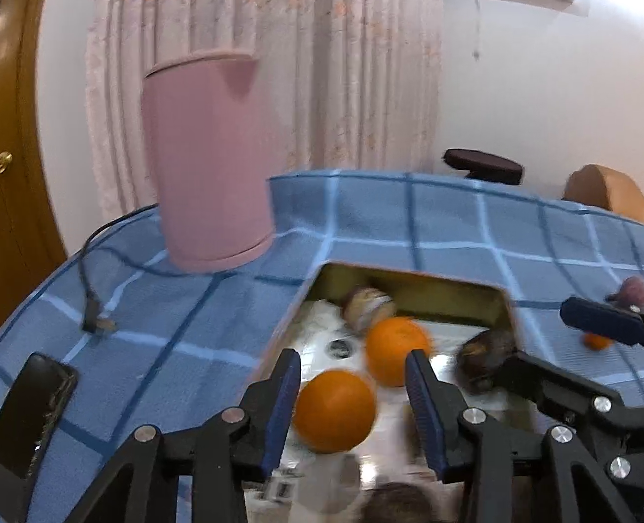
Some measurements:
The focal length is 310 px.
Could you figure out which of the surface at (313, 519) and the surface at (311, 146) is farther away?

The surface at (311, 146).

For the surface at (126, 432) and the surface at (295, 293), which is farther from the camera?

The surface at (295, 293).

What is the depth value of the surface at (118, 323)?

241 millimetres.

the depth at the surface at (507, 376)?

110 millimetres.

Is the surface at (218, 328) in excess of 100 millimetres from the lens?

Yep.

distance from the surface at (295, 293) to the surface at (313, 519)?

192 millimetres.

